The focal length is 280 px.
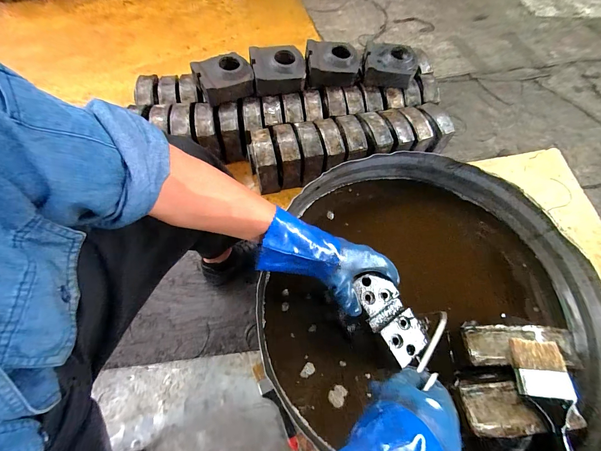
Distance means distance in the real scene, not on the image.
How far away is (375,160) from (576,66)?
1793 millimetres

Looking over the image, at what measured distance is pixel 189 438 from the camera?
688 millimetres

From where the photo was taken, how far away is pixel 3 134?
0.630ft

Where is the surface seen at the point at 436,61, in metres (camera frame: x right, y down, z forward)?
(0.709, -0.854, 1.461)

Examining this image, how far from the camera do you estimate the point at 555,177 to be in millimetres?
1128

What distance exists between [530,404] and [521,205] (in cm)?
36.2

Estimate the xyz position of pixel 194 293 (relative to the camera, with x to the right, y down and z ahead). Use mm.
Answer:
(-323, 208, 854)

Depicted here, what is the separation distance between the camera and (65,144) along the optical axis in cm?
23.5

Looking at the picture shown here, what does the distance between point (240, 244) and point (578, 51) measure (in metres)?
2.182

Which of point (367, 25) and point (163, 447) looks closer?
point (163, 447)

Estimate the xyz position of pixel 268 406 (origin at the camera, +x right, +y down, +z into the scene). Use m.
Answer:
(-0.080, 0.457, 0.708)

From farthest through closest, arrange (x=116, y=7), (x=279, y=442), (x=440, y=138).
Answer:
(x=116, y=7) > (x=440, y=138) > (x=279, y=442)

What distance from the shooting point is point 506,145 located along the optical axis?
1214 millimetres

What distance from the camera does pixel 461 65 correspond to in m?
1.485

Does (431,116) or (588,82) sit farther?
(588,82)

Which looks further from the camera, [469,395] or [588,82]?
[588,82]

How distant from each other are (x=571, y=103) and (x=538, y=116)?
0.244m

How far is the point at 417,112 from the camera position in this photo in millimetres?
1032

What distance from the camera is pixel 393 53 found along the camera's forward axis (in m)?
1.027

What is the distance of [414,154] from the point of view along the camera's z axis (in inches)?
23.47

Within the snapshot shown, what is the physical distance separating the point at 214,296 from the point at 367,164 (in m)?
0.587

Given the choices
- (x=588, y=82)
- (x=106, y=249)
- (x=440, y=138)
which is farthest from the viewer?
(x=588, y=82)

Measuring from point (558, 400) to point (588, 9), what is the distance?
8.535 feet
